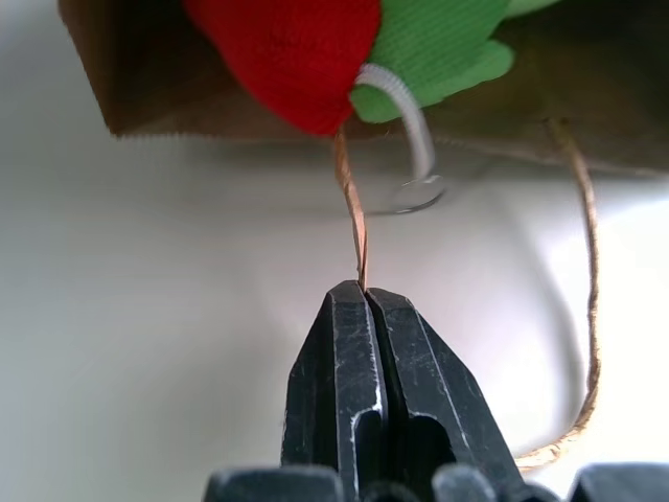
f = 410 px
The picture puts pixel column 506, row 245 at a depth of 5.2in.
The camera sees pixel column 415, row 320 at a depth of 2.9in.
The picture puts pixel column 417, row 327 at a depth of 2.9in.
